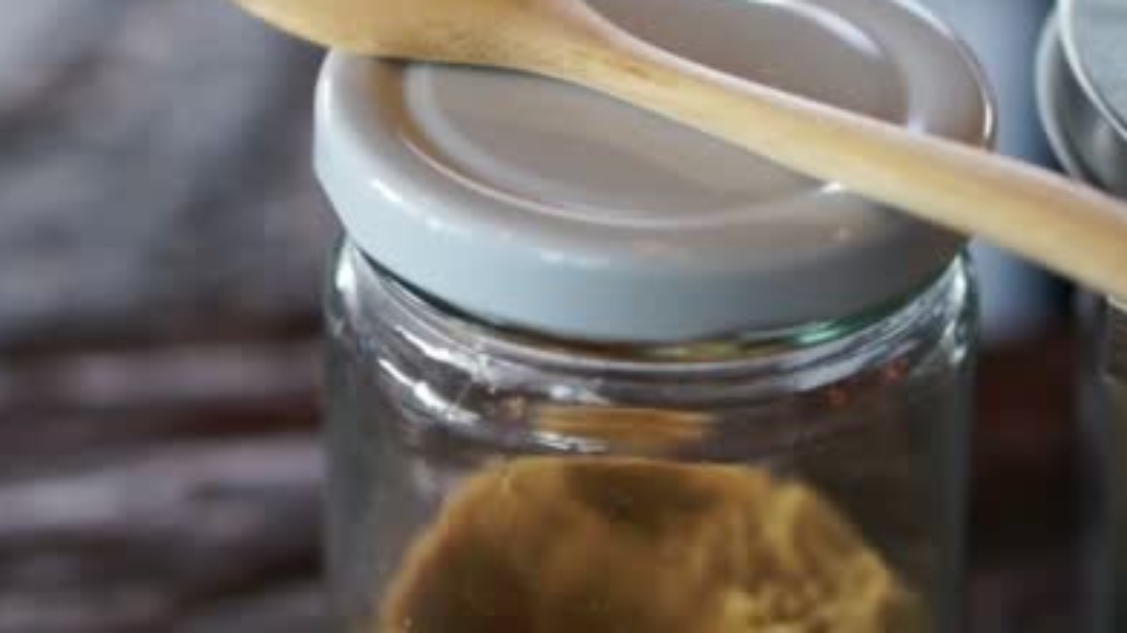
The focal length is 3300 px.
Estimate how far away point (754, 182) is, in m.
0.325
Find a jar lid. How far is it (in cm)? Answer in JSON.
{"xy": [636, 174], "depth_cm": 32.8}
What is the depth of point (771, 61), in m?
0.347
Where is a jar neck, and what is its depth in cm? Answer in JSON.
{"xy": [671, 361], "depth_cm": 32.4}
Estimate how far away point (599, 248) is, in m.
0.314
